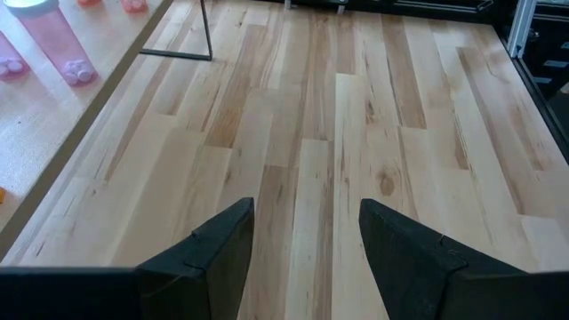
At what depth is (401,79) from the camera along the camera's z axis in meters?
0.47

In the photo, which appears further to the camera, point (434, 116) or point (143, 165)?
point (434, 116)

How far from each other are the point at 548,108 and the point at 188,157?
21.44 inches

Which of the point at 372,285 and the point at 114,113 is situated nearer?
the point at 372,285

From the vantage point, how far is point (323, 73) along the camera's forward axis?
18.42 inches

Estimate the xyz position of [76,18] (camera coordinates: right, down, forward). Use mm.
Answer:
(-199, -136, 268)

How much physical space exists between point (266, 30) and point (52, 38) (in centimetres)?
39.1

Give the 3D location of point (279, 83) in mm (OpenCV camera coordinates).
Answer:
(-11, -124, 449)

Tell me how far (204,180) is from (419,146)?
11.29 inches

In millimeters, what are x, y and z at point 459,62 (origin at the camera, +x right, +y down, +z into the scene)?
(303, -176, 501)

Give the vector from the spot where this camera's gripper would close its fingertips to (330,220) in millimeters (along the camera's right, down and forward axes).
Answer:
(39, 47, 218)

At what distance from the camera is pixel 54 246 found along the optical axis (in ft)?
0.97

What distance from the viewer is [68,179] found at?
338 millimetres

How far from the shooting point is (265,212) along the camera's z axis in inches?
12.98

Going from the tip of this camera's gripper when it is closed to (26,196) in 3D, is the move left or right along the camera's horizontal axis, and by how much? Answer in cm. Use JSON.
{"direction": "left", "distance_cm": 16.4}

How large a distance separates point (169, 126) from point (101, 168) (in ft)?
0.32

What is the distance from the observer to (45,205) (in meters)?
0.32

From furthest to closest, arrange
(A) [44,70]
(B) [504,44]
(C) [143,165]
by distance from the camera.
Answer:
1. (B) [504,44]
2. (C) [143,165]
3. (A) [44,70]

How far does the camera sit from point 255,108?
41.6 centimetres

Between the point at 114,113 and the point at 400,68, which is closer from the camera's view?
the point at 114,113

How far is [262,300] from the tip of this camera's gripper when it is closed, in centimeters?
20.7

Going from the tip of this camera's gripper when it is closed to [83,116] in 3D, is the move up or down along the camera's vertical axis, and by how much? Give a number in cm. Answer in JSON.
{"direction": "up", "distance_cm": 5.2}

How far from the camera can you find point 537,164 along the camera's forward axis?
38.4cm

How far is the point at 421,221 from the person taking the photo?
332mm

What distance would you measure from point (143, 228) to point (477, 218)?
1.255ft

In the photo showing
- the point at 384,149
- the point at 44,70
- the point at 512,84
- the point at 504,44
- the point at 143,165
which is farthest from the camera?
the point at 504,44

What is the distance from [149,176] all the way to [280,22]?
37.7 centimetres
